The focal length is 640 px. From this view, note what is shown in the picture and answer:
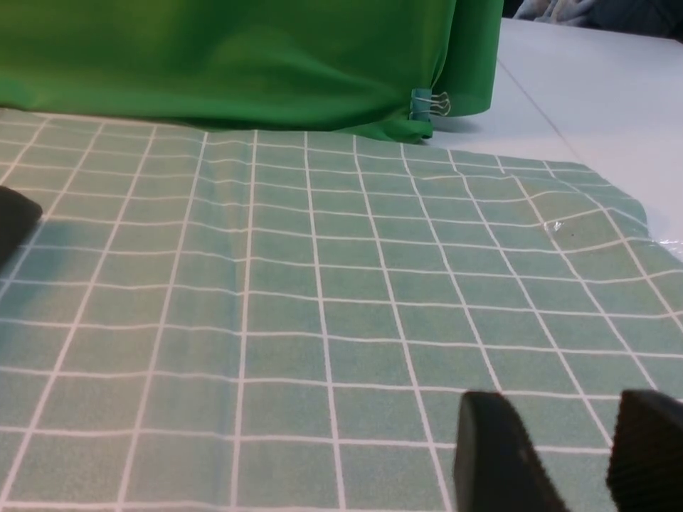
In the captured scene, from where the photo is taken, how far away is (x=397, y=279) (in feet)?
1.53

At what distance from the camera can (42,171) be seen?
0.52 m

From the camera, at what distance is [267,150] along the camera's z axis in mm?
621

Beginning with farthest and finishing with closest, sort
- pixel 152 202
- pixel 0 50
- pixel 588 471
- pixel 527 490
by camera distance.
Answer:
pixel 0 50 → pixel 152 202 → pixel 588 471 → pixel 527 490

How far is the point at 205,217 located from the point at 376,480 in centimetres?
26.2

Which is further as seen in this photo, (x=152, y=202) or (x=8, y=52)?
(x=8, y=52)

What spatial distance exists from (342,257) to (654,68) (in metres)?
0.84

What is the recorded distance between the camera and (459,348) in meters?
0.41

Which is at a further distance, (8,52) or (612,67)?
(612,67)

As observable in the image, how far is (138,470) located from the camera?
0.30 metres

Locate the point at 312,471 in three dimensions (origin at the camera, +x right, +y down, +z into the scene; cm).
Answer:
(-1.4, 10.5, 31.2)

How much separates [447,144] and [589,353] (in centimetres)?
32.3

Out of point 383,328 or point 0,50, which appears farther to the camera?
point 0,50

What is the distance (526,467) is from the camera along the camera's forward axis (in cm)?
8.9

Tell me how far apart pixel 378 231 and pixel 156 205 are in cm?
17.6

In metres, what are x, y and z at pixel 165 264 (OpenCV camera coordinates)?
(-0.121, 0.006, 0.441)

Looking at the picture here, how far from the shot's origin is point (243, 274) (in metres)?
0.44

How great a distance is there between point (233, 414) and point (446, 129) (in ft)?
1.57

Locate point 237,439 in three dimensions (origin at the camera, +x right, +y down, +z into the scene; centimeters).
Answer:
(-5.3, 9.2, 32.3)

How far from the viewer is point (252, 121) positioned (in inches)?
25.72

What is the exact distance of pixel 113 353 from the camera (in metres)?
0.36

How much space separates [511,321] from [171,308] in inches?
8.89

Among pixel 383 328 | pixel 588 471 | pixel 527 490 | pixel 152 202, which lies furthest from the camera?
pixel 152 202
